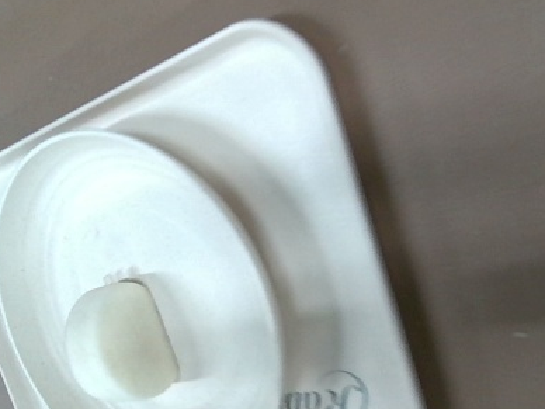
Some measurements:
<question>From where this photo was taken, how far away is the bun at (125, 340) in cm?</question>
<answer>Approximately 28.5 centimeters.</answer>
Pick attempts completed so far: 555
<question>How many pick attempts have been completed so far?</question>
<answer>555 pick attempts have been completed so far.</answer>
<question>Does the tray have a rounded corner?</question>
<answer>Yes, the tray's visible top corner is rounded.</answer>
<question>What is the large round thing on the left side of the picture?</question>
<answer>It is a white plate or shallow dish.</answer>
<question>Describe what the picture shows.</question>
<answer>A pale rounded item sits in a round white dish on a white tray, which rests on a brownish-grey surface.</answer>
